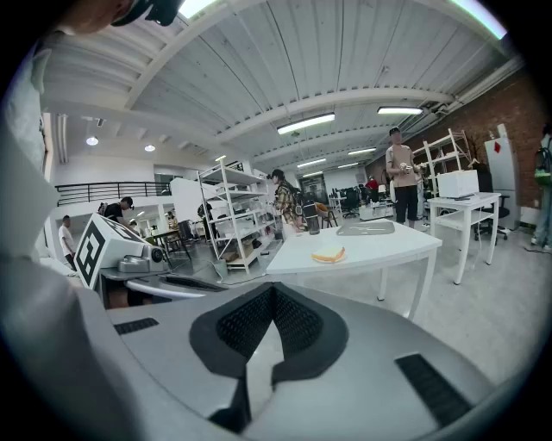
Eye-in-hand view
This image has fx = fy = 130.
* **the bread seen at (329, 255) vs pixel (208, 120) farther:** pixel (208, 120)
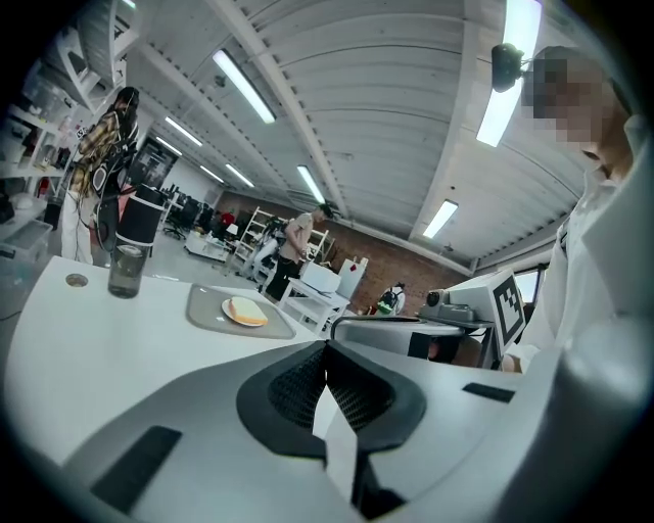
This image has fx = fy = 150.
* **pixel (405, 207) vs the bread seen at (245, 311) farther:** pixel (405, 207)
